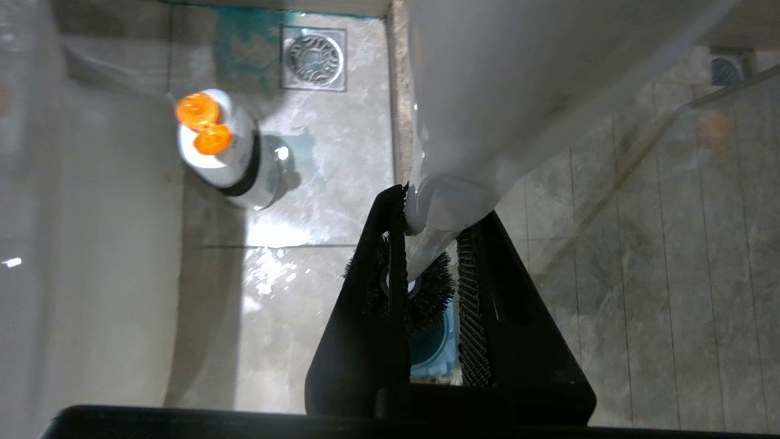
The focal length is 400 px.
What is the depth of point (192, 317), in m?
0.544
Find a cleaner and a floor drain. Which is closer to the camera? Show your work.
Cleaner: pixel (223, 153), depth ~ 33.4 cm
Floor drain: pixel (312, 50), depth ~ 61.5 cm
Depths: 33.4 < 61.5
Closer: cleaner
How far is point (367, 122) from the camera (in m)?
0.607
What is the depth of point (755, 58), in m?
0.720
